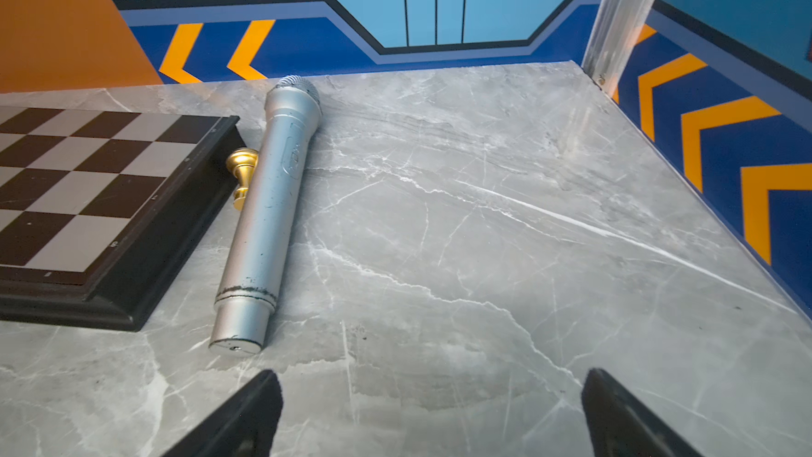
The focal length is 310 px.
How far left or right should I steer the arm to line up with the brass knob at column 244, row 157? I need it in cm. left: 14.6 centimeters
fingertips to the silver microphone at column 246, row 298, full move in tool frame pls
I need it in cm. left: 9.9 centimeters, down: 3.0 centimeters, forward: 6.9 centimeters
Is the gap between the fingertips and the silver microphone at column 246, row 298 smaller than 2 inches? no
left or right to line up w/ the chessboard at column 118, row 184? left
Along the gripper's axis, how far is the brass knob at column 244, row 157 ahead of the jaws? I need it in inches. around 6.9 inches
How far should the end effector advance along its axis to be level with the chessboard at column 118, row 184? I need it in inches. around 5.2 inches
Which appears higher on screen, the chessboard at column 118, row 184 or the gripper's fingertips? the chessboard at column 118, row 184
